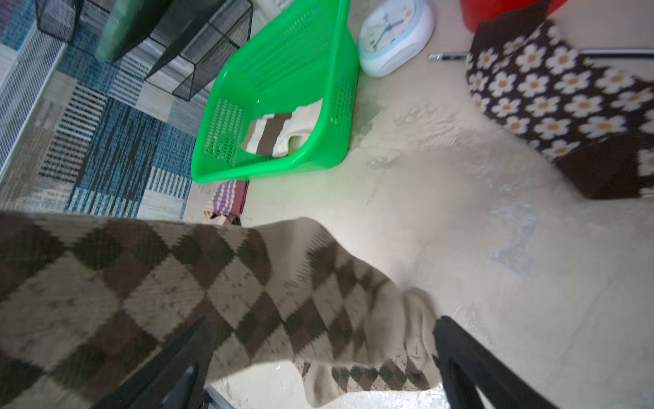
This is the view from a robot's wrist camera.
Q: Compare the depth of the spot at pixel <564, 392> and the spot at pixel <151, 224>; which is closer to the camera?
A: The spot at pixel <151, 224>
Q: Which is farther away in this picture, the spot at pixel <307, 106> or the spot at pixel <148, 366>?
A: The spot at pixel <307, 106>
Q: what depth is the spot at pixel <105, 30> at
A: About 0.452 metres
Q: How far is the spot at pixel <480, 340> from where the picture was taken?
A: About 0.201 metres
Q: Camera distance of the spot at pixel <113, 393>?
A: About 0.060 metres
